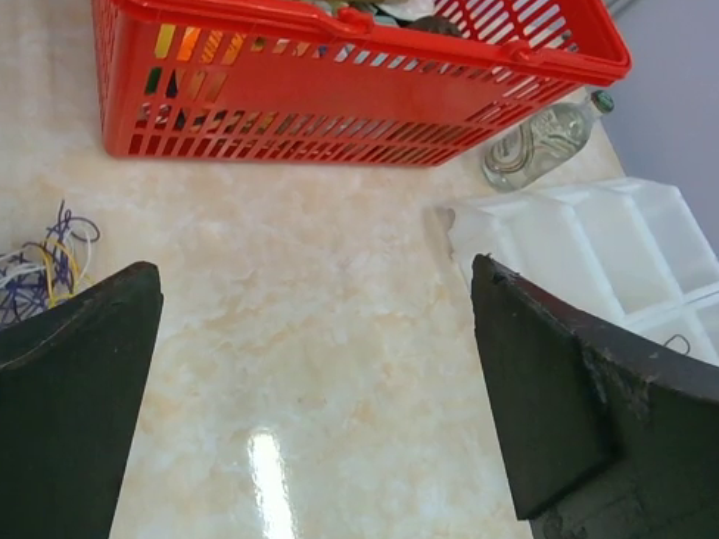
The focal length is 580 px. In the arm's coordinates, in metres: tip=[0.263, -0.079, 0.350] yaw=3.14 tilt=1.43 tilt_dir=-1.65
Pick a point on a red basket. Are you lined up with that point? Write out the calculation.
Red basket: at (346, 89)
Where the gripper would land if it went straight down: (113, 445)
Offset right in the picture ≈ 0.112 m
Offset up in the picture ≈ 0.250 m
Picture right, in the arm's axes = (cos(yaw), sin(yaw)) = (cos(3.14), sin(3.14)) = (-1.000, 0.002)
Picture up, in the arm's axes = (-sin(yaw), cos(yaw)) = (-0.002, -1.000)
Move = offset right × picture right + offset up × picture up = 0.112 × (-1.000, 0.002) + 0.250 × (-0.002, -1.000) = (-0.113, -0.250) m
New position = tip + move = (0.263, -0.079) + (-0.113, -0.250) = (0.150, -0.329) m
Distance to move = √((-0.113)² + (-0.250)²) = 0.274 m
Lined up (within 0.02 m)? 0.274 ≥ 0.02, so no
